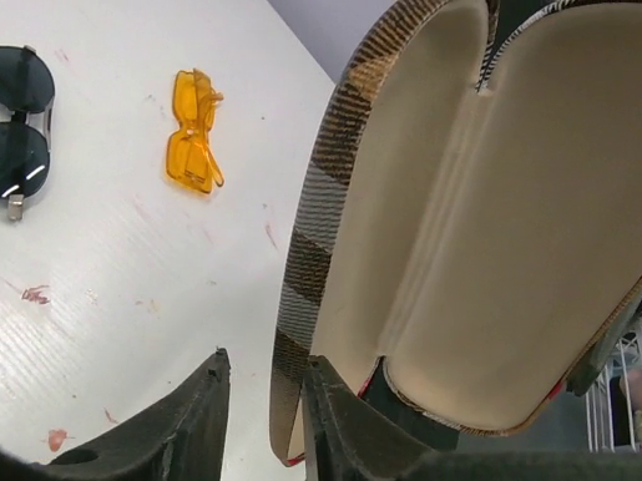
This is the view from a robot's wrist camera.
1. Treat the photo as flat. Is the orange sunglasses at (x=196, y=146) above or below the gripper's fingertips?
Above
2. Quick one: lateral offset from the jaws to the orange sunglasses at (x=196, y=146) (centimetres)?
Left 7.8cm
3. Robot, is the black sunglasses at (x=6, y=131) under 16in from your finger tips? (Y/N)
Y
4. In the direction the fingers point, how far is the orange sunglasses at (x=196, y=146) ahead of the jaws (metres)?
Approximately 0.316m
